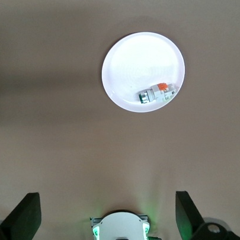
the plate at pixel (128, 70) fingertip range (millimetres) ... 383
